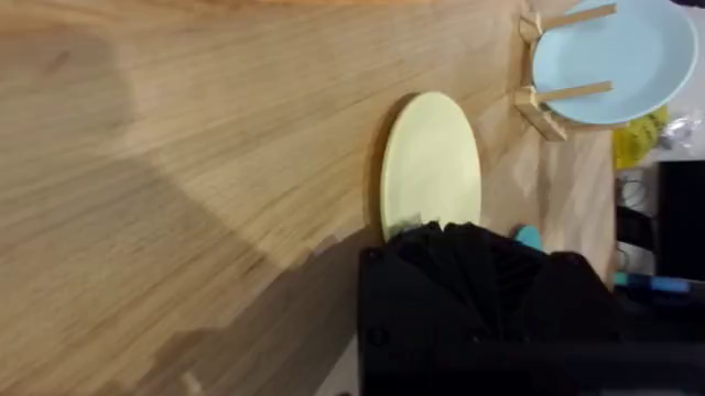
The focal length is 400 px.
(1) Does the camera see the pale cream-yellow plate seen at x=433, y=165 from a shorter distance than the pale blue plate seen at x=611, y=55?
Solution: yes
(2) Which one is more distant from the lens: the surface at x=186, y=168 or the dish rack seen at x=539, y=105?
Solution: the dish rack seen at x=539, y=105
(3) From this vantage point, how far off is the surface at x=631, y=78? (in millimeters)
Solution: 323 mm
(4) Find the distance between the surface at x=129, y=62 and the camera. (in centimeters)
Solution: 10.7 cm
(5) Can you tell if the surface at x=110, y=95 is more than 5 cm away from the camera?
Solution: yes
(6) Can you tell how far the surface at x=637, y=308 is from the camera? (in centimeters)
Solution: 205.9 cm
